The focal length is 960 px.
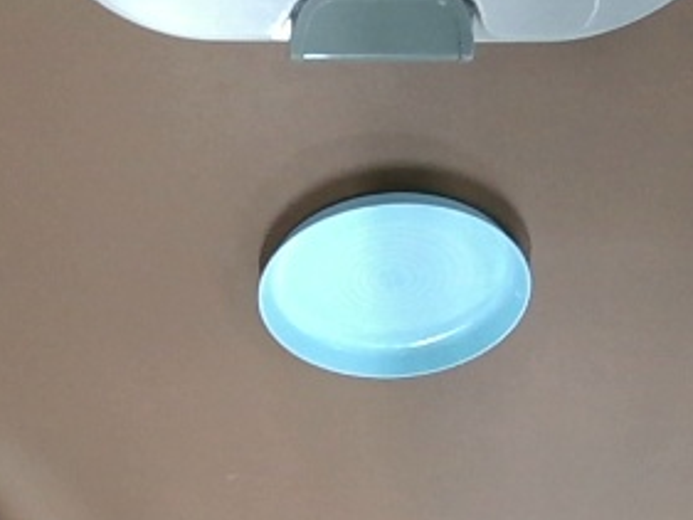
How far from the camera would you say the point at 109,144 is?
22.69 inches

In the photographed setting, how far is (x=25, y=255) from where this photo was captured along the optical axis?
0.647m

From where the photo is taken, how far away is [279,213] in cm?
62.4

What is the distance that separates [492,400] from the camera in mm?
794

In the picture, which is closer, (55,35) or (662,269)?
(55,35)

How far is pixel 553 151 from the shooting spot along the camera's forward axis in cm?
59.2

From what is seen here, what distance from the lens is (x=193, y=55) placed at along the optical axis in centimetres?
53.1

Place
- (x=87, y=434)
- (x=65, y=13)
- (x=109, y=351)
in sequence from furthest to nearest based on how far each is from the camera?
(x=87, y=434) > (x=109, y=351) > (x=65, y=13)

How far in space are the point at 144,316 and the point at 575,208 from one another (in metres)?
0.314

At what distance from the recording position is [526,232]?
25.43 inches

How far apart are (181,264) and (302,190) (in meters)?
0.109

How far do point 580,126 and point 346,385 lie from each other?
298 millimetres

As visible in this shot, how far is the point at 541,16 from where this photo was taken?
1.113ft

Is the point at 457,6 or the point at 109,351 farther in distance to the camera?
the point at 109,351

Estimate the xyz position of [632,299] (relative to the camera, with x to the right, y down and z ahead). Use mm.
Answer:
(206, 30, 701)

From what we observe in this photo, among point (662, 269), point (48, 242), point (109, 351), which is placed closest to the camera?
point (48, 242)

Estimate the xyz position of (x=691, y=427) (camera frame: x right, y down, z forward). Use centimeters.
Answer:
(30.0, 14.7, 83.6)

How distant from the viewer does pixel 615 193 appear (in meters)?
0.621

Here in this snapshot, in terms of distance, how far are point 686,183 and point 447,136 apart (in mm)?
160

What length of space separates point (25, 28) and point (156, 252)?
0.185 metres

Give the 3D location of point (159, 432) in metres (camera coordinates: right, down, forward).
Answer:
(-0.164, 0.151, 0.819)

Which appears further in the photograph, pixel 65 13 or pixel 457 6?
pixel 65 13

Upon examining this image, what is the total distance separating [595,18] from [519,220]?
0.305 metres
